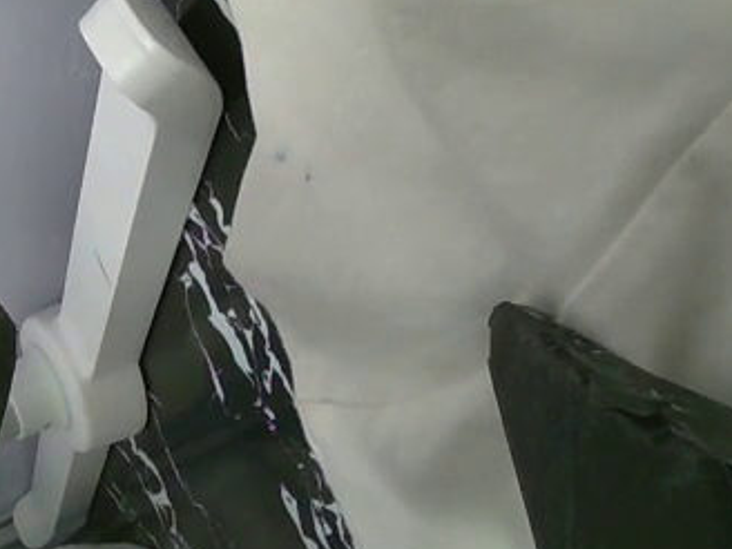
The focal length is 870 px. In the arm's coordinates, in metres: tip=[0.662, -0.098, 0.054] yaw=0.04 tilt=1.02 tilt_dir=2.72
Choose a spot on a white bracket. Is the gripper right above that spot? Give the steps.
White bracket: at (79, 400)
Where the gripper would land: (371, 282)
Error right in the picture ≈ -0.139 m
Error up in the picture ≈ -0.119 m
Picture right, in the arm's axes = (cos(yaw), sin(yaw)) = (cos(0.04), sin(0.04)) = (0.999, 0.040)
Picture up, in the arm's axes = (-sin(yaw), cos(yaw)) = (-0.040, 0.999)
Move = error right * picture right + error up * picture up = -0.139 * (0.999, 0.040) + (-0.119) * (-0.040, 0.999) = (-0.134, -0.124) m
Target = tip + move = (0.662, -0.098) + (-0.134, -0.124) = (0.528, -0.222) m
Distance to move = sqrt((-0.134)^2 + (-0.124)^2) = 0.183 m
Lined up (within 0.02 m)? 0.183 >= 0.02, so no
